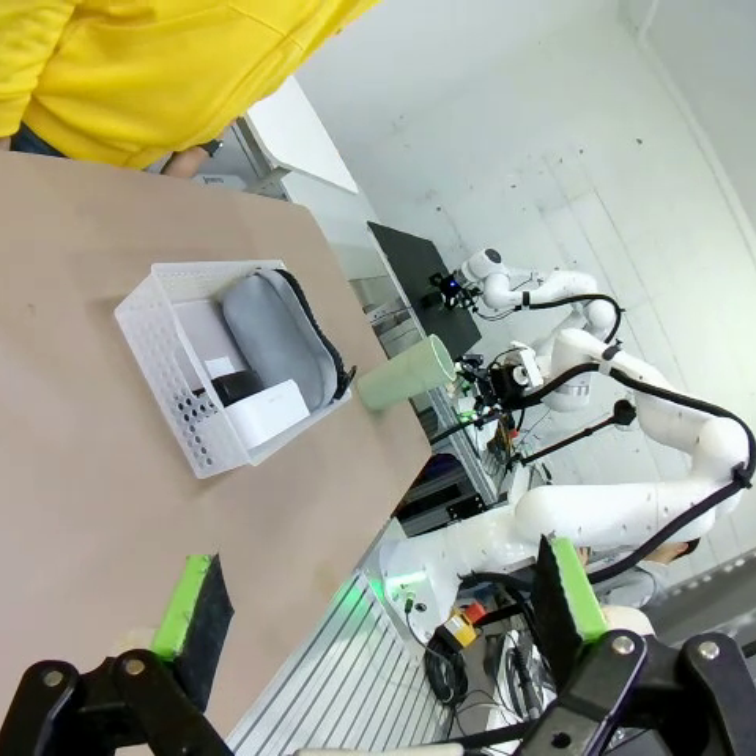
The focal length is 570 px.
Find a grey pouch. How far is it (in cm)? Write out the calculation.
Location: (279, 337)
Endpoints: (244, 279), (325, 405)
Size in the image = sqrt((325 - 244)^2 + (405 - 279)^2) = 150 px
Actual size ≈ 18.4 cm
Depth = focal length * actual size / size in the image = 570 * 18.4 / 150 = 69.9 cm
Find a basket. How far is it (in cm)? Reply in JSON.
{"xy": [170, 318], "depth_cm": 51.3}
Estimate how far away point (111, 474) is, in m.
0.46
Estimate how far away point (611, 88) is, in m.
2.39
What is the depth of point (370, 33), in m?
2.10
